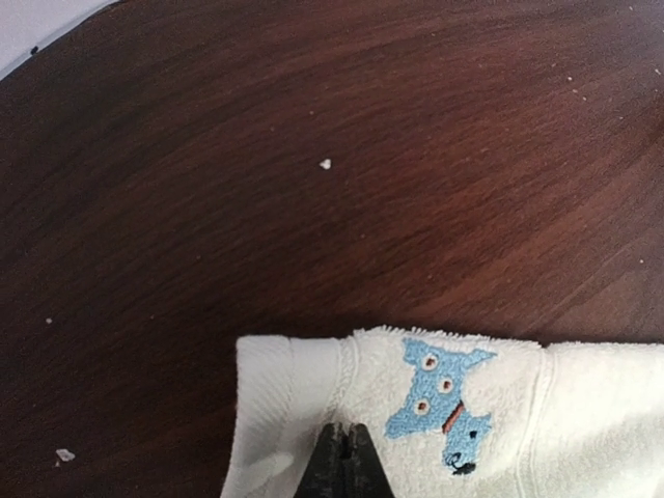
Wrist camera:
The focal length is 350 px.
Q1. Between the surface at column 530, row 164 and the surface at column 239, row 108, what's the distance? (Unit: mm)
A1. 114mm

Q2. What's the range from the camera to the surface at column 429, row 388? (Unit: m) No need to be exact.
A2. 0.10m

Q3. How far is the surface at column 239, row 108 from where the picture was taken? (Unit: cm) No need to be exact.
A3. 11cm

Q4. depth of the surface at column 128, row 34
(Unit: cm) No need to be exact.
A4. 11cm

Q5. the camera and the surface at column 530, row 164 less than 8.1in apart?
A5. yes

